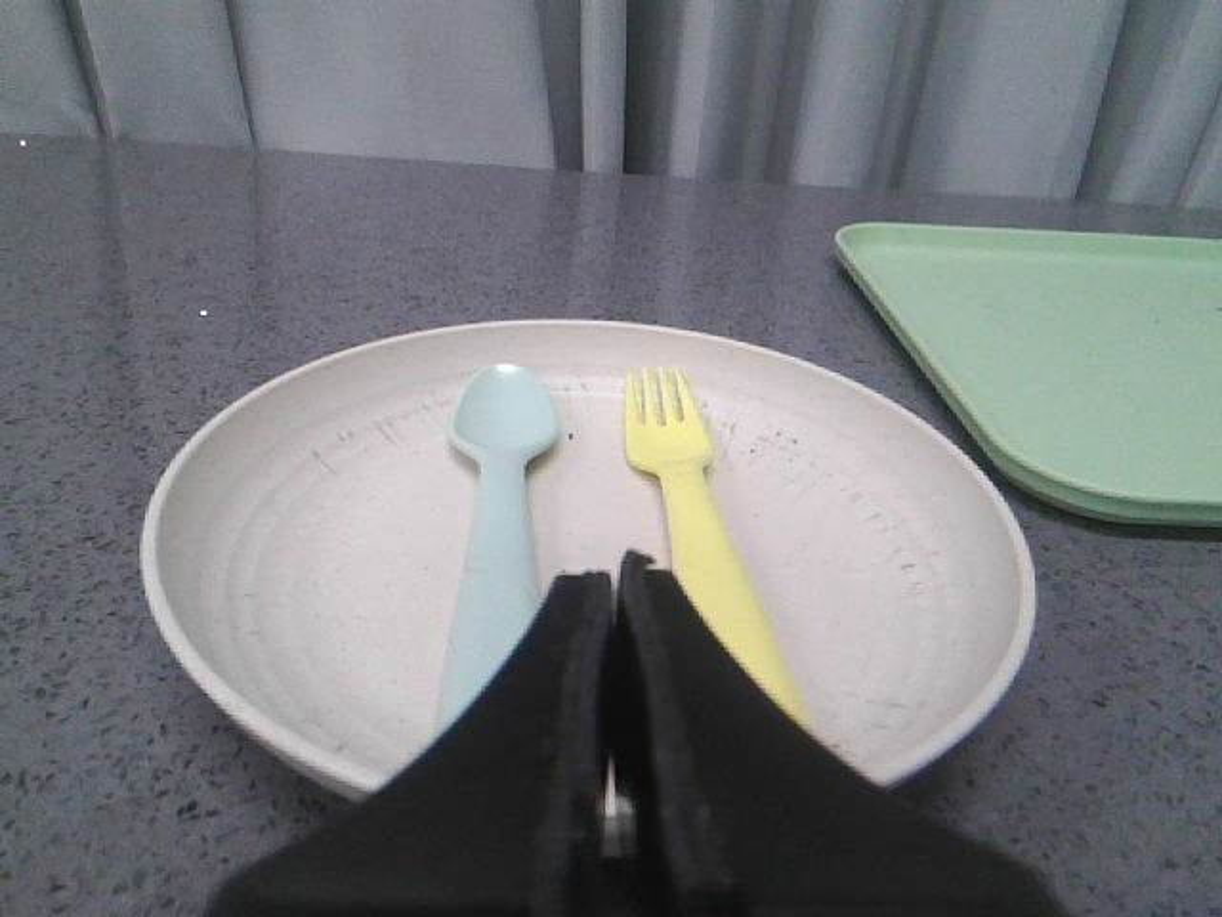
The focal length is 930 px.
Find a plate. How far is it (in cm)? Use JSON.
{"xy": [287, 553], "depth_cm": 23.1}
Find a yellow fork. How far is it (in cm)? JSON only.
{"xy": [692, 518], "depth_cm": 24.4}
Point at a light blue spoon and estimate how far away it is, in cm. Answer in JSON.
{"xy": [493, 518], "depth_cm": 23.6}
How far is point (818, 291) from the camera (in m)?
0.442
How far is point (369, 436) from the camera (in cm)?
27.7
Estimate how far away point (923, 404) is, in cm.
34.3
